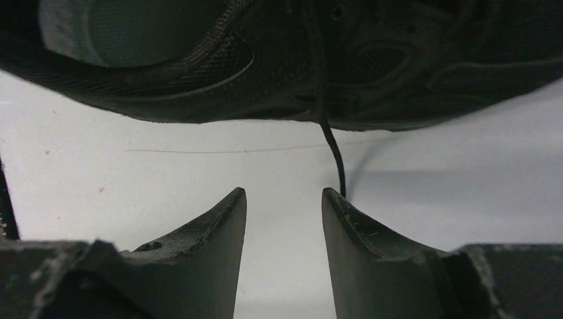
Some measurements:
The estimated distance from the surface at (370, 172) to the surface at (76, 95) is 0.165 meters.
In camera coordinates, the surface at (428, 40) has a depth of 0.101 meters.
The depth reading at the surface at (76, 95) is 0.105 meters.
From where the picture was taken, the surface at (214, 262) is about 0.087 meters away.
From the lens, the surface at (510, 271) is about 0.032 meters away.
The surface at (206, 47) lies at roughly 0.089 meters from the camera.
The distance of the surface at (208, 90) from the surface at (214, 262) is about 0.059 meters.
